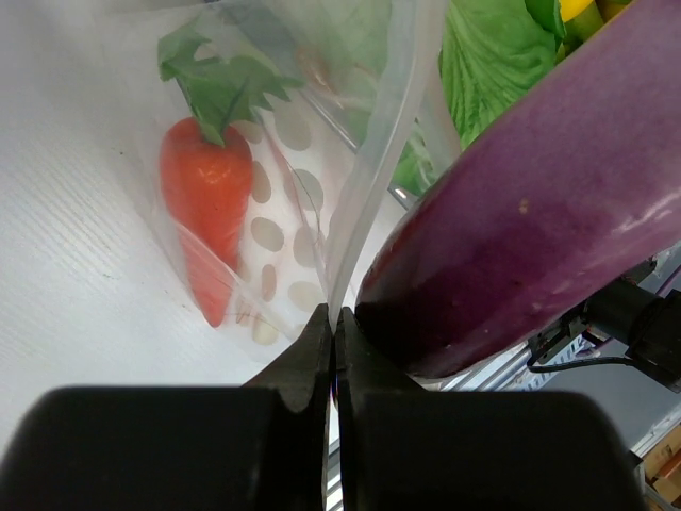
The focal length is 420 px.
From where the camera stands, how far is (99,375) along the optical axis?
276 millimetres

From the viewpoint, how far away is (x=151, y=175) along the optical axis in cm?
24.2

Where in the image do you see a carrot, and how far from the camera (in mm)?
[208,202], 257 mm

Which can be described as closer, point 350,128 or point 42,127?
point 42,127

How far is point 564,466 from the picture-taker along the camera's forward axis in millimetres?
30

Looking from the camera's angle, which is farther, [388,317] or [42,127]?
[42,127]

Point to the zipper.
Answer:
[372,181]

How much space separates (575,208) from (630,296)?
17.62 inches

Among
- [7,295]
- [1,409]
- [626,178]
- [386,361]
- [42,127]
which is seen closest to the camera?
[626,178]

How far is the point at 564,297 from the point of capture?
3.49 inches

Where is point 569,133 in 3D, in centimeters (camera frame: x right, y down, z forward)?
(4.3, -2.4, 7.8)

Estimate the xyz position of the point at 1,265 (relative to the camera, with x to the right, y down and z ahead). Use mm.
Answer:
(-189, 3, 227)

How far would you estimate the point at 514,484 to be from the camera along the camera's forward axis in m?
0.029

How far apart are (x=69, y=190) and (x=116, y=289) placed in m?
0.066

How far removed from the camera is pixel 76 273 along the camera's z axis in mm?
245

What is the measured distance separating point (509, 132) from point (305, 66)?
0.194 metres

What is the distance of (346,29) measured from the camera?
23.6 centimetres

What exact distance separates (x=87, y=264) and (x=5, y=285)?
42mm

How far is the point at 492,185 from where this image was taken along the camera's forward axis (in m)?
0.088
